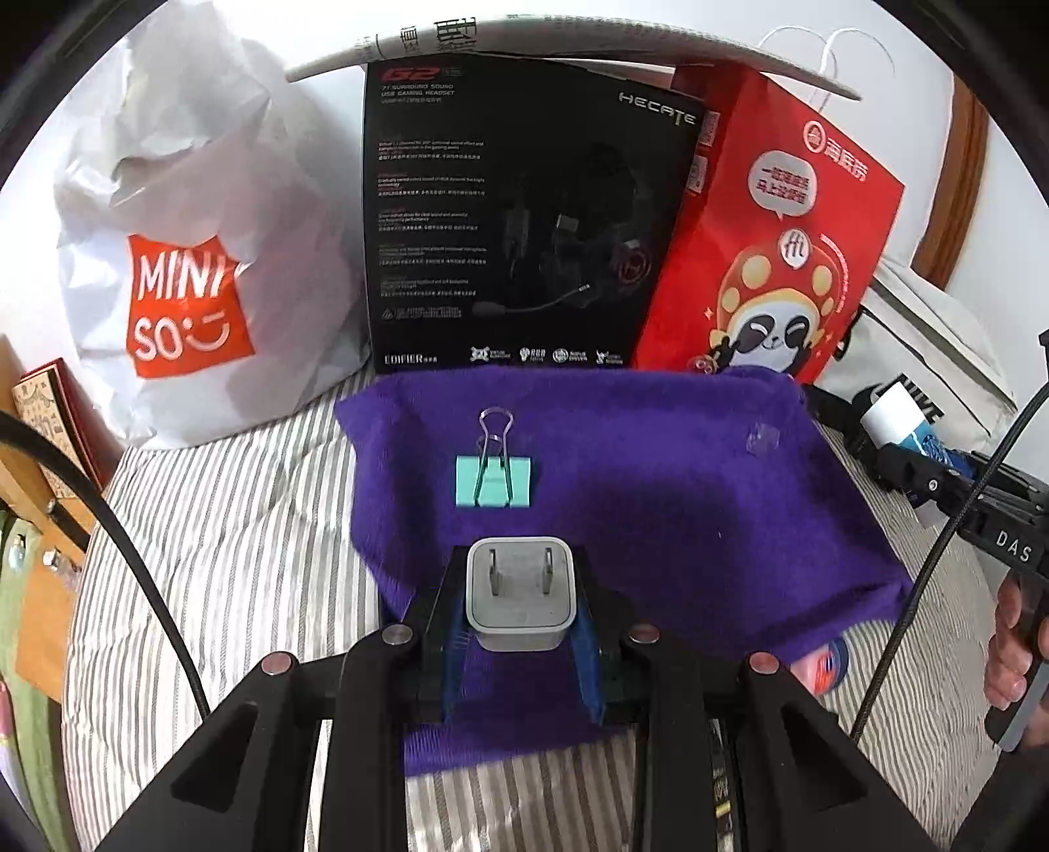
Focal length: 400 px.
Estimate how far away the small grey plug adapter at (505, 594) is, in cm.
9.5
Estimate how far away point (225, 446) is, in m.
0.23
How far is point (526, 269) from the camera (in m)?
0.25
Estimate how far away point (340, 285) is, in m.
0.23
